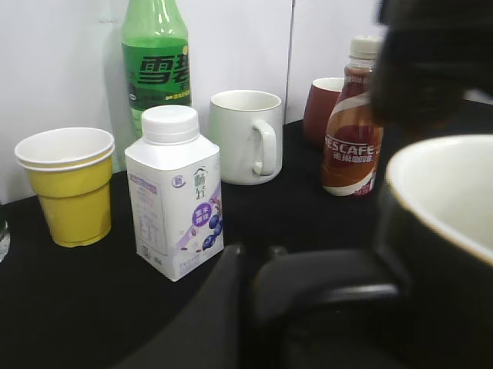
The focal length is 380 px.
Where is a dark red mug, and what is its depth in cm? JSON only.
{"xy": [323, 108], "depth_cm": 50.3}
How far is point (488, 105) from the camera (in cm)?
70.8
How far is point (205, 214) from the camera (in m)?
0.28
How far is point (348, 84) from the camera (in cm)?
36.9
